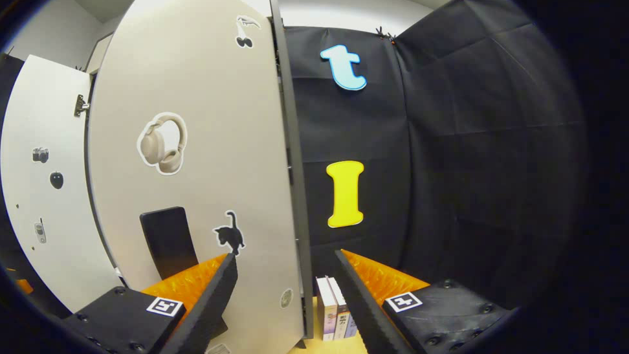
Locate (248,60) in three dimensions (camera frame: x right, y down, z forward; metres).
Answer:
(-0.082, -0.177, 0.225)

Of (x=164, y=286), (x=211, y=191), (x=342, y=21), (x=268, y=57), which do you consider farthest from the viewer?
(x=342, y=21)

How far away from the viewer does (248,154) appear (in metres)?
0.227

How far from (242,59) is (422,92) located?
0.821m

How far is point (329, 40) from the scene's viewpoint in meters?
0.771

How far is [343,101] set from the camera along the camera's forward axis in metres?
0.786

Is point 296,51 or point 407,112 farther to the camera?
point 407,112

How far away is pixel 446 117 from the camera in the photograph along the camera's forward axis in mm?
660

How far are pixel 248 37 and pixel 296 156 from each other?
21.7 cm

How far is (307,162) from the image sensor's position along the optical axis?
2.467 feet

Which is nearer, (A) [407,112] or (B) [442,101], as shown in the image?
(B) [442,101]

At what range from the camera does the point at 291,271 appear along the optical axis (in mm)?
302

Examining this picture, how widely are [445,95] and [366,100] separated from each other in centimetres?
35.4

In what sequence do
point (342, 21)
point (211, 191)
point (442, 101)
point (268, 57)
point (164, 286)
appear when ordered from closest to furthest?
point (164, 286) < point (211, 191) < point (268, 57) < point (442, 101) < point (342, 21)

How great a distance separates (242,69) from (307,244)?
0.308 meters

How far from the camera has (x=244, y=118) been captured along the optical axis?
223 mm

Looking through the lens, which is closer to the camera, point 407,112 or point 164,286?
point 164,286

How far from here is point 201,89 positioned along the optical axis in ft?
0.543

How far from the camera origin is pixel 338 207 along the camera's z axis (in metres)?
0.793

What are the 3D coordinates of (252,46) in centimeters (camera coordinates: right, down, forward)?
(-8.0, -21.0, 22.8)

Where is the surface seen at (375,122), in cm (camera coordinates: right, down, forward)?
(26.7, -25.3, 82.3)

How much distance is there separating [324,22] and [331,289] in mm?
1274

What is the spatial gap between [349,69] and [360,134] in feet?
1.099
